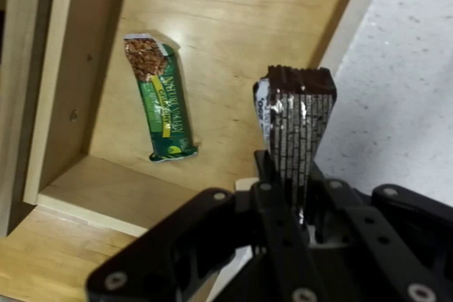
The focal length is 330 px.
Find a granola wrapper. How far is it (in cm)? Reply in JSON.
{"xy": [166, 109], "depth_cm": 33.4}
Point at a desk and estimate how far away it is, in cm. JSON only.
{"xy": [407, 95], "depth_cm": 18.8}
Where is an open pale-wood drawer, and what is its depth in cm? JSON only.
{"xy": [220, 113], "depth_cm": 35.8}
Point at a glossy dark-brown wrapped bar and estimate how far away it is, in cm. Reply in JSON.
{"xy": [301, 118], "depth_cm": 13.3}
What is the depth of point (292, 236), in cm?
8.9
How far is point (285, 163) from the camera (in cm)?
13.8
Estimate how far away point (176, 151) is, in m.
0.353
